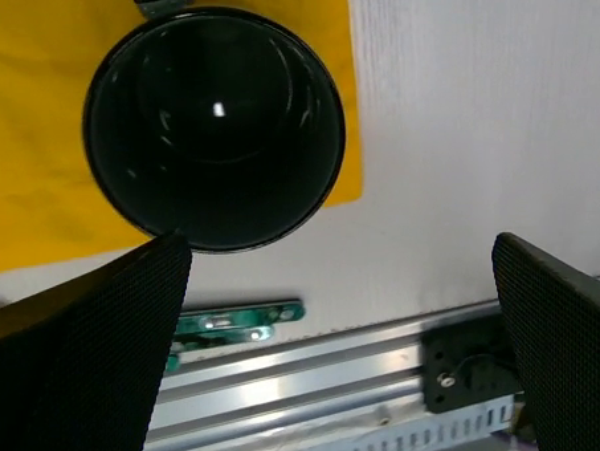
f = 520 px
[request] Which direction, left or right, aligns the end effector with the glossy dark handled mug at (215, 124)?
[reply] The answer is left.
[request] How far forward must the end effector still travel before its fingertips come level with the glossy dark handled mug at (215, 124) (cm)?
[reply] 10.3 centimetres in the pointing direction.
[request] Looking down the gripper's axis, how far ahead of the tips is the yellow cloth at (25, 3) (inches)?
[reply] I'd say 4.7 inches.
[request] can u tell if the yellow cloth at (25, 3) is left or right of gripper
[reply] For the yellow cloth at (25, 3), it's left.
